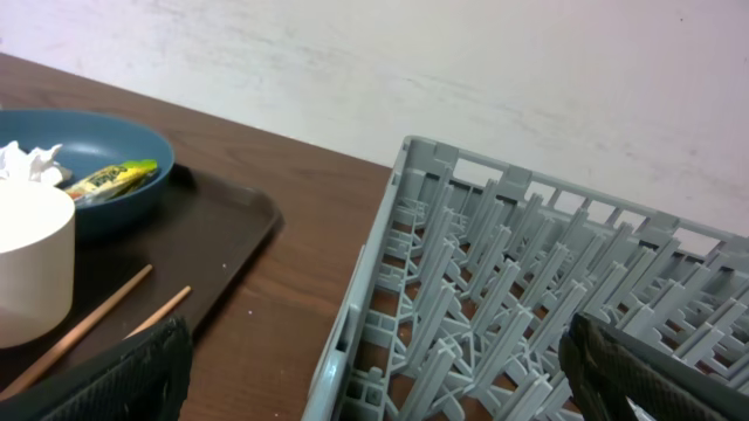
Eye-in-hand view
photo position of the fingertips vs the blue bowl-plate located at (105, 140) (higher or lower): Lower.
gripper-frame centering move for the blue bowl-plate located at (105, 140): 0.293 m left and 0.032 m down.
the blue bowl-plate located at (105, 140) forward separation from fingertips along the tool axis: 0.332 m.
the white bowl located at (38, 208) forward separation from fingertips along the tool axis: 0.130 m.
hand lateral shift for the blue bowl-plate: 0.293 m left.
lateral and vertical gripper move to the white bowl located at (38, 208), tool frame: 0.199 m left and 0.022 m down.
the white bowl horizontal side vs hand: Left.
